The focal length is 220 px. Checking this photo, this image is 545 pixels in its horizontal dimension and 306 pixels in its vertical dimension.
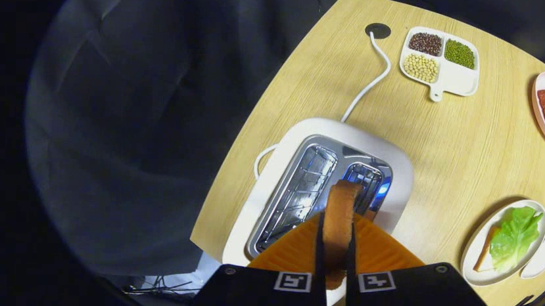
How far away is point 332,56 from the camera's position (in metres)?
0.38

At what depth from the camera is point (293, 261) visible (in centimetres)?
9.4

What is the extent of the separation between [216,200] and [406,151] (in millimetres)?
361

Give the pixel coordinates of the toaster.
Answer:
(318,181)

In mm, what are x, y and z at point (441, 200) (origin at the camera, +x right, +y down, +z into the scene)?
(249, 95, 250)

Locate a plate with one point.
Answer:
(474, 273)

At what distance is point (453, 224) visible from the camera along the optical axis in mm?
232

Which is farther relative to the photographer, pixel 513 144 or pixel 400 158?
pixel 513 144

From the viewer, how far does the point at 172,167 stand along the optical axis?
76.3cm

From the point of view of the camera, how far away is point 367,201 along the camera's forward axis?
0.519ft

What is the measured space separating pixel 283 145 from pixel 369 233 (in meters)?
0.12

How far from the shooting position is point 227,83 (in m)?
0.77

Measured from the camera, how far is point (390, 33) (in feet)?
1.11

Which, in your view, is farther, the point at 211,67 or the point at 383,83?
the point at 211,67

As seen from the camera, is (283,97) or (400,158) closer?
(400,158)

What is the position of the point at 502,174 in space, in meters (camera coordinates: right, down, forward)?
(0.369, 0.060, 0.203)

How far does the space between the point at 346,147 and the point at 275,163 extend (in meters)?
0.07

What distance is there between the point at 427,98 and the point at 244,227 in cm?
35.8

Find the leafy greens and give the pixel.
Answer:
(513,236)

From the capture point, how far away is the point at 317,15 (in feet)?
2.25
